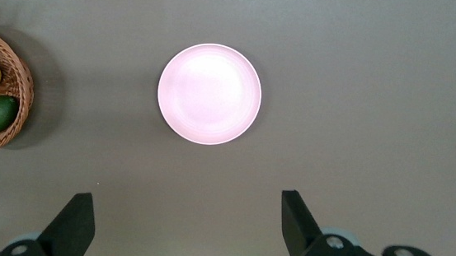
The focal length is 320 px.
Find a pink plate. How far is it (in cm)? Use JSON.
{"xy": [209, 92], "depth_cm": 62.6}
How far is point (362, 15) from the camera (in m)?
0.600
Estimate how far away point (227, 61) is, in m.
0.612
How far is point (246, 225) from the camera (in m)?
0.677
